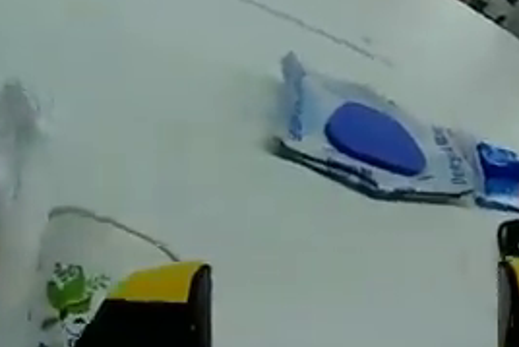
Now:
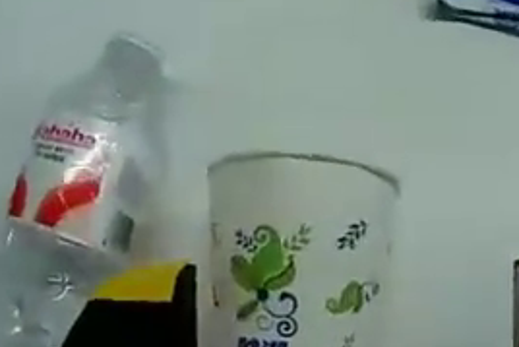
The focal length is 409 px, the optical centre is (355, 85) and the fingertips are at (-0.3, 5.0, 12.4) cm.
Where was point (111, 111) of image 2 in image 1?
out of view
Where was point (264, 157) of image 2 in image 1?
[93, 218]
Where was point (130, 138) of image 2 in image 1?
out of view
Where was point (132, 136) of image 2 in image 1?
[0, 165]
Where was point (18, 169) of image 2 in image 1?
out of view
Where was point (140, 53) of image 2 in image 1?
[23, 100]
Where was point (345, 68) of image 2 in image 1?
[180, 173]
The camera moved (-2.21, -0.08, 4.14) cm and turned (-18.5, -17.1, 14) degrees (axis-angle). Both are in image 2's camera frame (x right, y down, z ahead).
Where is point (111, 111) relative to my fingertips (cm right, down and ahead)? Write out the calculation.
In image 1: out of view, so can't triangulate
Estimated depth ≈ 14.0 cm
Right of the camera ≈ -9.6 cm
Down from the camera ≈ 1.0 cm
From the fingertips = (right, down, depth) - fingertips = (-9.6, 1.0, 14.0) - (-0.3, 5.0, 12.4) = (-9.3, -4.0, 1.6) cm
Between the fingers? no
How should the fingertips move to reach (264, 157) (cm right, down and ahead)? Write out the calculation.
In image 1: (93, 218)
Lens distortion: too large to triangulate
Estimated depth ≈ 13.0 cm
Right of the camera ≈ -3.0 cm
Down from the camera ≈ 2.4 cm
From the fingertips = (right, down, depth) - fingertips = (-3.0, 2.4, 13.0) - (-0.3, 5.0, 12.4) = (-2.7, -2.6, 0.6) cm
Between the fingers? no
